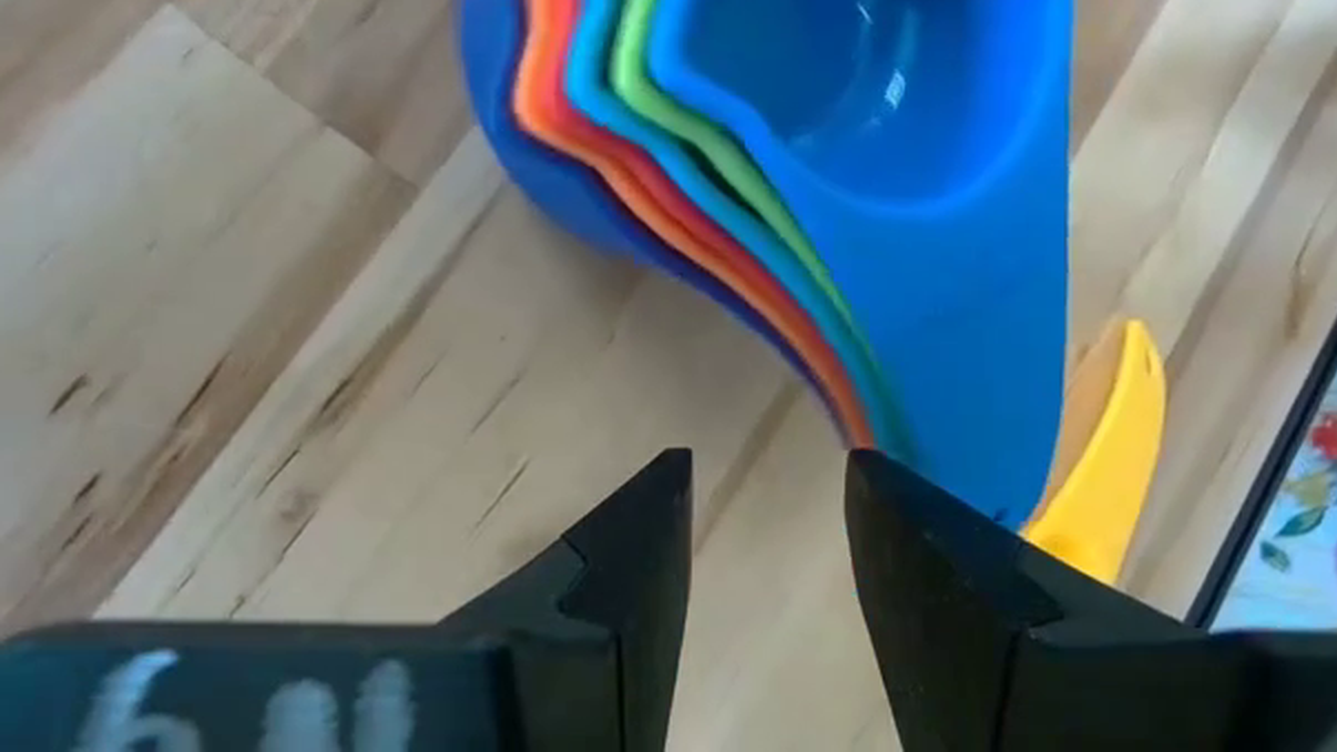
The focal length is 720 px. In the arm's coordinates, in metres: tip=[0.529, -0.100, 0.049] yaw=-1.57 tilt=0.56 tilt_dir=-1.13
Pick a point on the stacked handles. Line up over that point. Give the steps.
Stacked handles: at (854, 407)
Going straight down, the gripper lands at: (637, 420)
Gap right in the picture ≈ 0.007 m
Gap up in the picture ≈ 0.013 m
Picture right, in the arm's axes = (cos(yaw), sin(yaw)) = (cos(-1.57), sin(-1.57)) = (0.001, -1.000)
Picture up, in the arm's axes = (-sin(yaw), cos(yaw)) = (1.000, 0.001)
Move = gap right × picture right + gap up × picture up = 0.007 × (0.001, -1.000) + 0.013 × (1.000, 0.001) = (0.013, -0.007) m
Target = tip + move = (0.529, -0.100) + (0.013, -0.007) = (0.542, -0.107) m
Length of the move = √(0.013² + (-0.007)²) = 0.015 m
Lined up before moving (within 0.02 m)? 0.015 < 0.02, so yes
